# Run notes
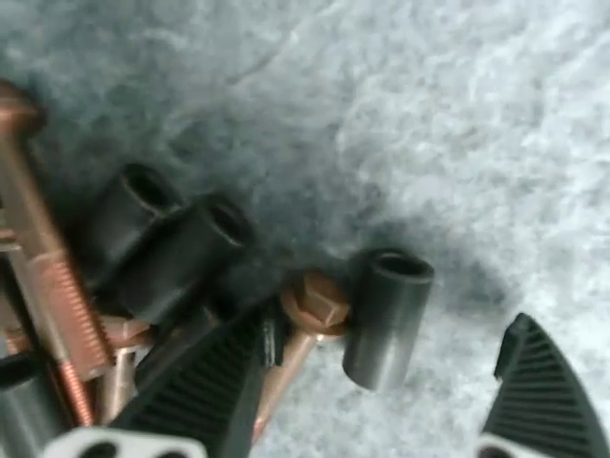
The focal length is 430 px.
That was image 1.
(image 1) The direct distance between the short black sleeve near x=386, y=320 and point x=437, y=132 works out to 47 millimeters.
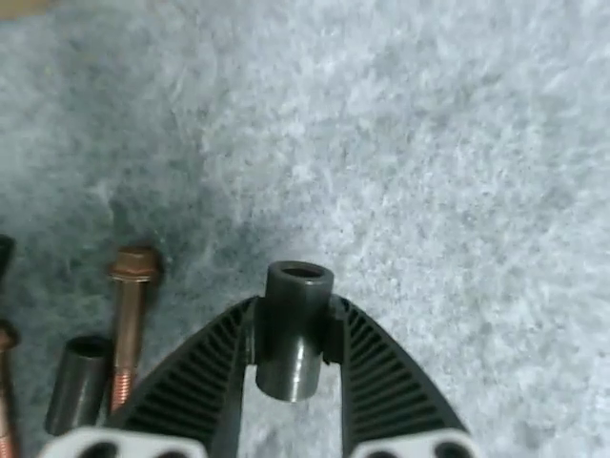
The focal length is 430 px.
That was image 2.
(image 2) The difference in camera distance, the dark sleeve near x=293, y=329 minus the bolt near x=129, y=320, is -50 millimeters.
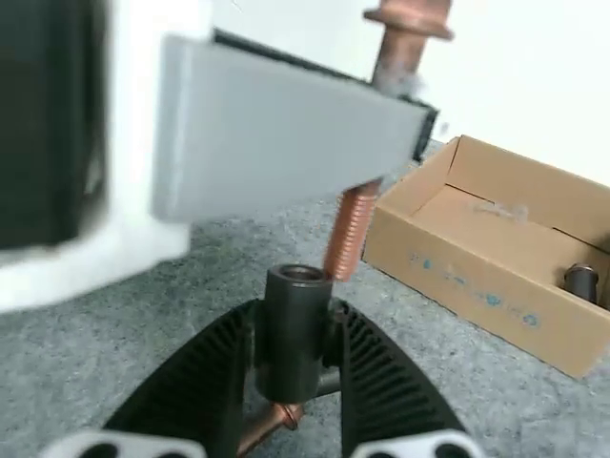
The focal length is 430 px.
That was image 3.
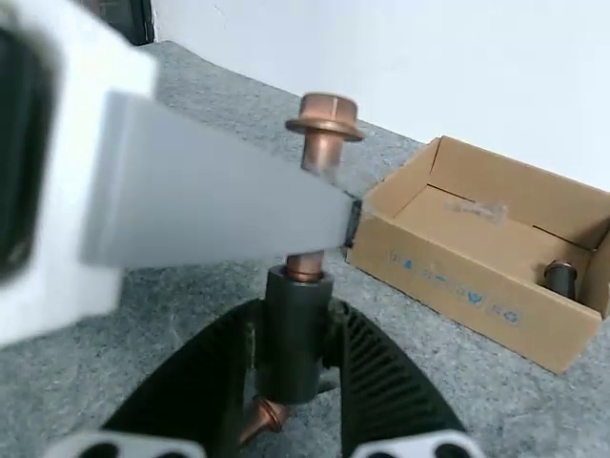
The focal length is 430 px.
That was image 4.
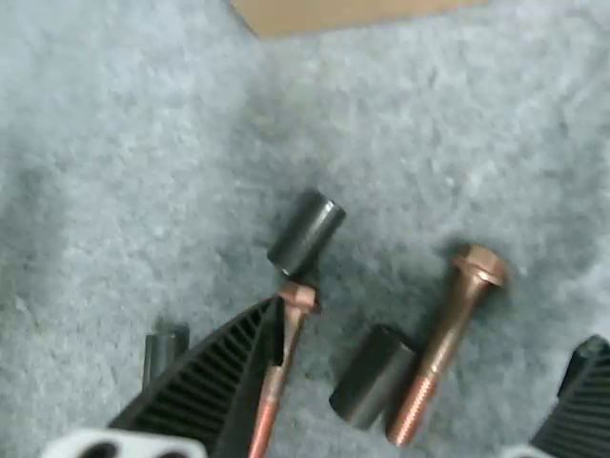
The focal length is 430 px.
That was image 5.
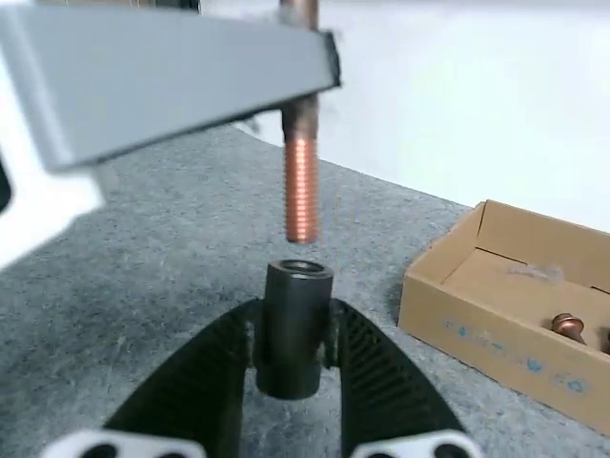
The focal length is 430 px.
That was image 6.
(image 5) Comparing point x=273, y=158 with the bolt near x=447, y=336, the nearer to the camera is the bolt near x=447, y=336.
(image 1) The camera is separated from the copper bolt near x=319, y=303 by 108 millimeters.
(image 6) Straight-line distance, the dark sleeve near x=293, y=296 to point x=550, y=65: 401 millimeters.
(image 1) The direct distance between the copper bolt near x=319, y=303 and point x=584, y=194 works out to 69 millimeters.
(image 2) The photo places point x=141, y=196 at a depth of 163 millimeters.
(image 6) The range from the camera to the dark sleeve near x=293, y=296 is 120 millimeters.
